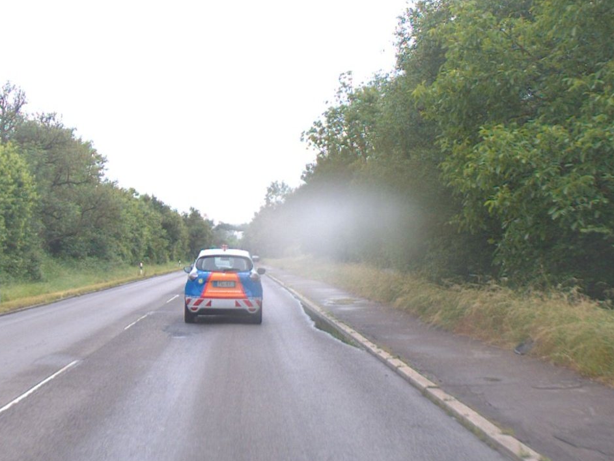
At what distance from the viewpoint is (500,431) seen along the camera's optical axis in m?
8.67

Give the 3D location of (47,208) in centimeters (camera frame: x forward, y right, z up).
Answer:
(6022, -1501, 118)

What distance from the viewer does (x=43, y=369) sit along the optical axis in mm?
13059

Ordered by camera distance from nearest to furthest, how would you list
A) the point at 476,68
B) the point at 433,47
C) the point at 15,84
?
the point at 476,68 → the point at 433,47 → the point at 15,84

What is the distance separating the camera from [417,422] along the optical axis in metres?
9.41

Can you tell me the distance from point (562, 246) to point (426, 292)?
6478mm

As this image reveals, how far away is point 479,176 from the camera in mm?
19177

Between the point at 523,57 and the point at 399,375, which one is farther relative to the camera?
the point at 523,57

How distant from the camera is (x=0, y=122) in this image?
59.5 m

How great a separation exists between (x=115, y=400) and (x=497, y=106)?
12.2 meters

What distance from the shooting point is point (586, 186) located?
16179mm

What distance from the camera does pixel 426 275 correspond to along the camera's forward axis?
25.7 metres

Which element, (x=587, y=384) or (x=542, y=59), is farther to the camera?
(x=542, y=59)

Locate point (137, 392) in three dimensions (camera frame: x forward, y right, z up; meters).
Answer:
(11.07, -1.80, -1.63)

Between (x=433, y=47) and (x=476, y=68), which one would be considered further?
(x=433, y=47)

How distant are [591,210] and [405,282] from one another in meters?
10.1

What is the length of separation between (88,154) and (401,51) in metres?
43.8

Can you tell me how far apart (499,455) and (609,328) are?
4309 millimetres

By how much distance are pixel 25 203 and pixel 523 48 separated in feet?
108

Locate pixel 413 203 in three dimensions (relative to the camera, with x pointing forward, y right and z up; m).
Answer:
(28.12, 2.83, 0.67)

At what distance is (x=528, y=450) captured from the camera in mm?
7757

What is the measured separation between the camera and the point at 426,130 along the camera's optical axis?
1038 inches

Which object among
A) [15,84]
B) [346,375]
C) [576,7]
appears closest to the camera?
[346,375]
